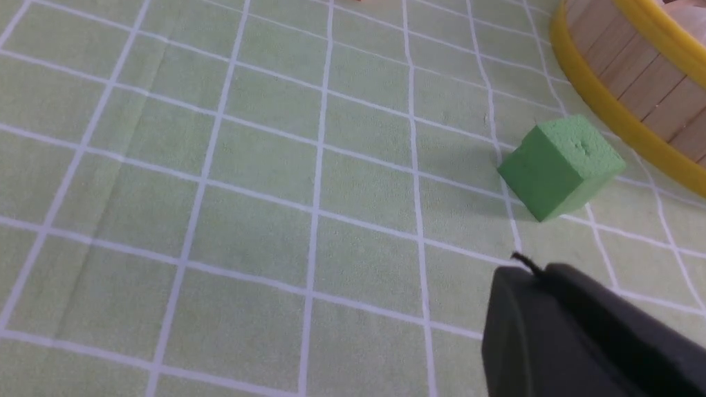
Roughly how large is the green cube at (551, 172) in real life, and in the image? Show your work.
Physical span ~ 4.9 cm
Opposite edges: (520, 199), (598, 132)
Span in the image = sqrt((598 - 520)**2 + (199 - 132)**2) = 103 px
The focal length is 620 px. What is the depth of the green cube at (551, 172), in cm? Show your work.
Distance from the camera = focal length * physical span / span in the image = 620 * 4.9 / 103 = 29.5 cm
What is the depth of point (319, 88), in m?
0.315
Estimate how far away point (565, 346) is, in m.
0.090
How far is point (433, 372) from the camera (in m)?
0.227
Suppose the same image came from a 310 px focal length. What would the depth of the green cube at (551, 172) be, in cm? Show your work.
Distance from the camera = focal length * physical span / span in the image = 310 * 4.9 / 103 = 14.7 cm
